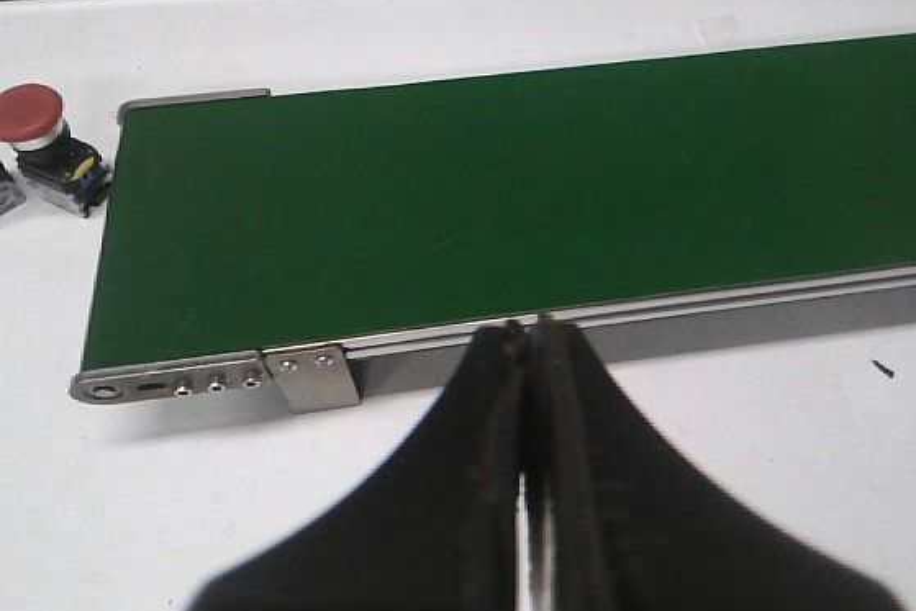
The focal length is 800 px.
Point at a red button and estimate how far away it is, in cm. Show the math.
Pixel: (35, 123)
Edges: (32, 84), (32, 148)
Size in the image = 148 - 84 = 64 px
Actual size ≈ 3.5 cm
Depth = focal length * actual size / size in the image = 800 * 3.5 / 64 = 43.8 cm
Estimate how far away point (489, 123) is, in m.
0.428
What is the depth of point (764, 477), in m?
0.395
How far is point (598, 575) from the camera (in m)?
0.065
